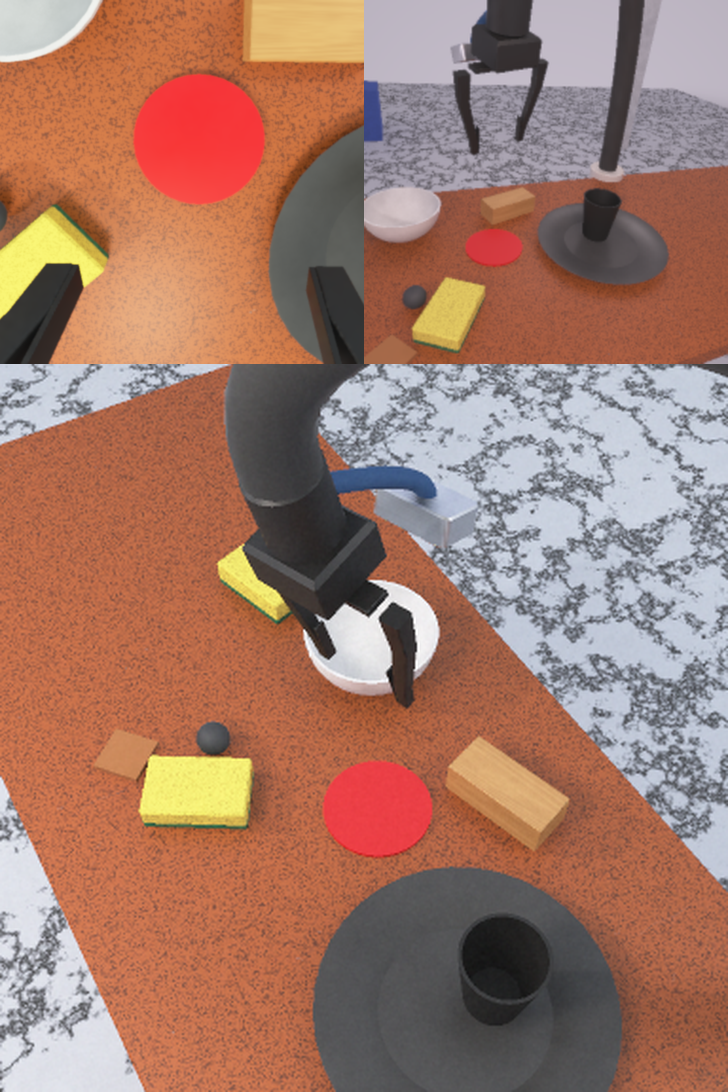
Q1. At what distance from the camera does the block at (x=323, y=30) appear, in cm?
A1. about 25.5cm

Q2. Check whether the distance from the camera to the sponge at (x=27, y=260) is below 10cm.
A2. no

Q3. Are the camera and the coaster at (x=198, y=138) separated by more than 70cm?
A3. no

